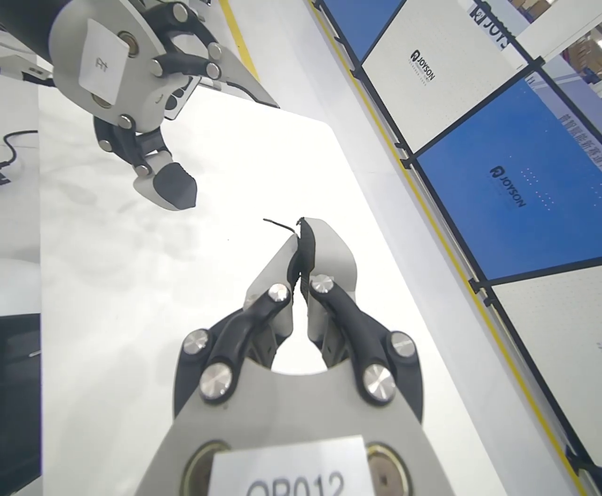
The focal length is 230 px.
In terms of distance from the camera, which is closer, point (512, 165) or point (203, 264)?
point (203, 264)

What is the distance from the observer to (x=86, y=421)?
0.610 ft

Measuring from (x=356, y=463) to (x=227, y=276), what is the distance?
29.1cm

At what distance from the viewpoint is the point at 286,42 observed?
2.06 metres

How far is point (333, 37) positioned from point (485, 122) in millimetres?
2125

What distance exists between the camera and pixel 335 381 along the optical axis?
5.7 cm

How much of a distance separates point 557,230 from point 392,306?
6.538 feet

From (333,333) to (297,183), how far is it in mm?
418

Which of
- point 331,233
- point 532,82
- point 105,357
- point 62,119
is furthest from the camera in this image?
point 532,82

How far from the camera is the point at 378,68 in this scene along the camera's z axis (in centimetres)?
235.4

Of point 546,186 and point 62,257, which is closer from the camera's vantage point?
point 62,257

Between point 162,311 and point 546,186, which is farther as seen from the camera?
point 546,186

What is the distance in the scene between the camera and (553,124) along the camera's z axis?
151.2cm

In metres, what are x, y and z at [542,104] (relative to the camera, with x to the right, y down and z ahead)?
(1.727, -0.965, 1.541)

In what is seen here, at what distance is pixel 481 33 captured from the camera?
1.72 m

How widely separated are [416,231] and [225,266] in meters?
1.92

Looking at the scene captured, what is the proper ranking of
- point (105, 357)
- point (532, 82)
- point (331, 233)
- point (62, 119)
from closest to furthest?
point (331, 233) < point (105, 357) < point (62, 119) < point (532, 82)

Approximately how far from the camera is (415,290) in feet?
5.19

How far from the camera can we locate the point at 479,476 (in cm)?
38.6

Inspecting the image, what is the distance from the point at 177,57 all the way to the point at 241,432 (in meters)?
0.19

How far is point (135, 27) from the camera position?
0.12 meters

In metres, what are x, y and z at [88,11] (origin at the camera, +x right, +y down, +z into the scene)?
(-0.121, -0.124, 0.113)

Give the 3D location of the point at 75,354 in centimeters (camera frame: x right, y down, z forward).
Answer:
(-22.2, 11.5, 19.9)
